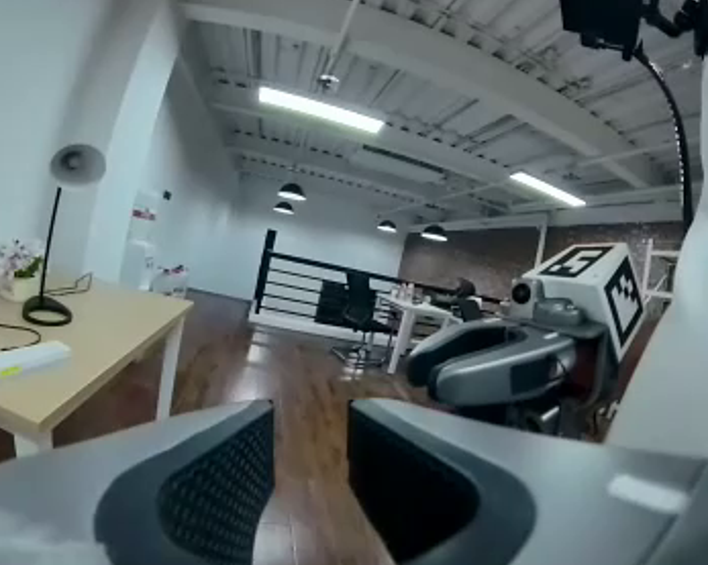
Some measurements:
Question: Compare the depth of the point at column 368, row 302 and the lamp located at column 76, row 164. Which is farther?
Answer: the point at column 368, row 302

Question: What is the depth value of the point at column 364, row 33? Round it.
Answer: 169 cm

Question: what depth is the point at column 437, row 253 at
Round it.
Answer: 485 cm

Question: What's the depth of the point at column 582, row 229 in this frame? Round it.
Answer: 360 cm

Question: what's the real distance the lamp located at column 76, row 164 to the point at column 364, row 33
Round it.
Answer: 195 cm

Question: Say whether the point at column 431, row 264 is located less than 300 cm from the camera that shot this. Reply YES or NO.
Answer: NO

